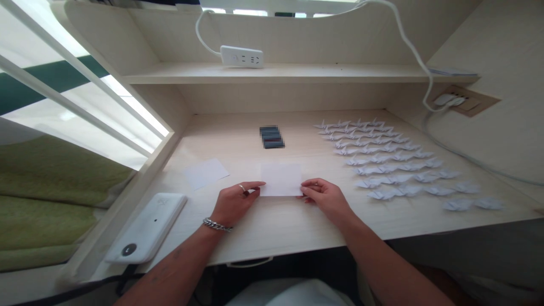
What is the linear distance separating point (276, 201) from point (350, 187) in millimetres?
207

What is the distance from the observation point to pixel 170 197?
0.297 m

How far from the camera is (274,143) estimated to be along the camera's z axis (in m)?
0.477

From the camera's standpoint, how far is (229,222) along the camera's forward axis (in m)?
0.247

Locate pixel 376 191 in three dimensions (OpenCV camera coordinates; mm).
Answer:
(252, 129, 340)

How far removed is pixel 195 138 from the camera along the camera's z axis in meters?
0.491

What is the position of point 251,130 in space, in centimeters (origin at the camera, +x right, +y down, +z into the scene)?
(-10.6, -12.6, 55.3)

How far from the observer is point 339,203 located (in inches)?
10.07

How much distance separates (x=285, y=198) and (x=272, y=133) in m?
0.317

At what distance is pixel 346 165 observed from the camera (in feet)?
1.376

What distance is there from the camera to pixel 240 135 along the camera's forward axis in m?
0.519

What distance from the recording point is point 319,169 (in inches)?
16.01

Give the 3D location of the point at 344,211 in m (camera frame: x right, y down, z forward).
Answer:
(0.125, 0.144, 0.249)

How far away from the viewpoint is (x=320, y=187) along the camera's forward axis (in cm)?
30.8
